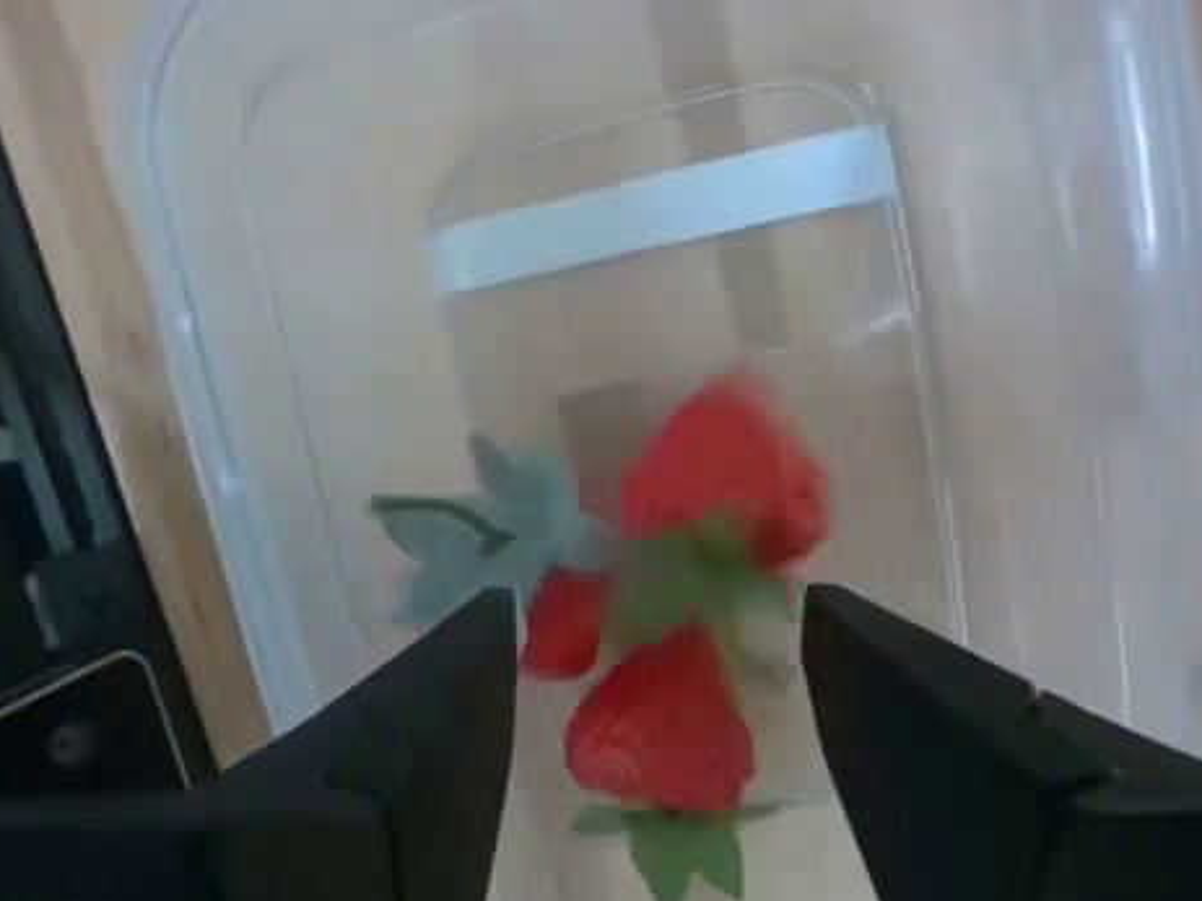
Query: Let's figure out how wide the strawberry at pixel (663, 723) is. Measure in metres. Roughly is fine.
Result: It measures about 0.03 metres.
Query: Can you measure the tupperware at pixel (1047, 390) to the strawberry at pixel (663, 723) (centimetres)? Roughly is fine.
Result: Estimated: 8 centimetres.
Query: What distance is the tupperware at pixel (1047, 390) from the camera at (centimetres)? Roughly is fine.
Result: Around 14 centimetres.
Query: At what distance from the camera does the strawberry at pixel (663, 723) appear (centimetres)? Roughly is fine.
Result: Estimated at 14 centimetres.
